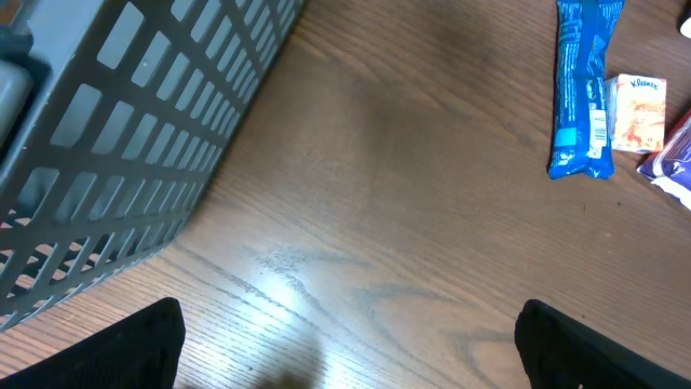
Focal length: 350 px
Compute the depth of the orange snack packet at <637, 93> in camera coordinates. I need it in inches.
14
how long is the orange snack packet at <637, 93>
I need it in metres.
0.08
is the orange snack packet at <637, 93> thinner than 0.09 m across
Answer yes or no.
Yes.
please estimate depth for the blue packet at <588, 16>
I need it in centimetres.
36
